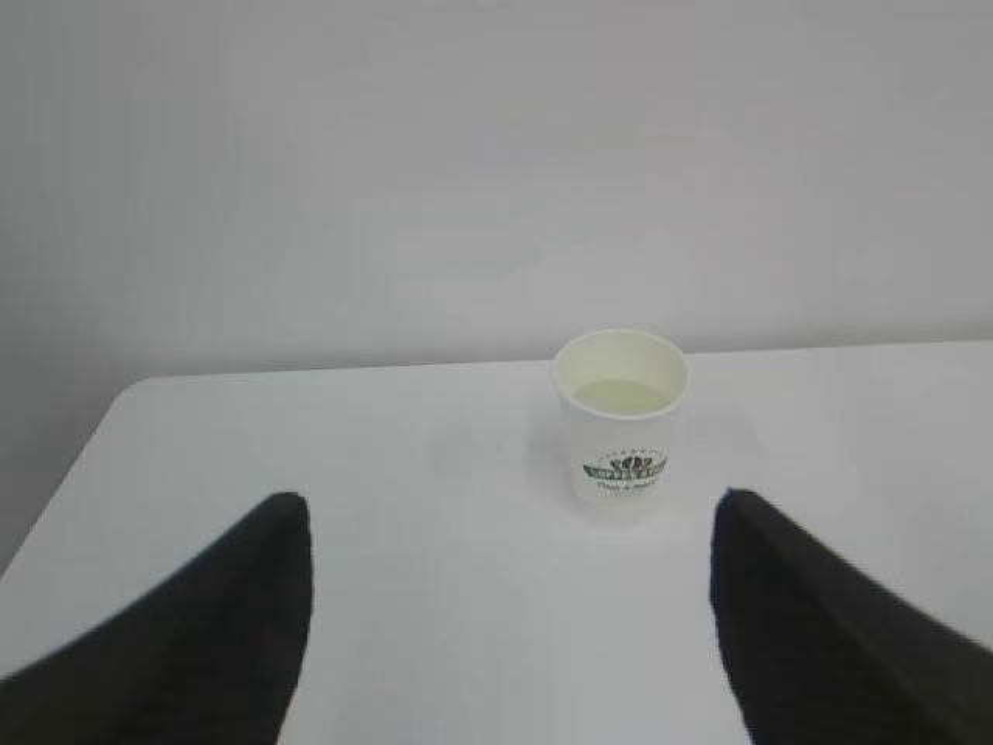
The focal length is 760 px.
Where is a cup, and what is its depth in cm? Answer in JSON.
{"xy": [621, 421], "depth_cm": 41.3}
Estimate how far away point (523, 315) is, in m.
0.638
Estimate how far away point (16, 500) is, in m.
0.702
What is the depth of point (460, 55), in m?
0.498
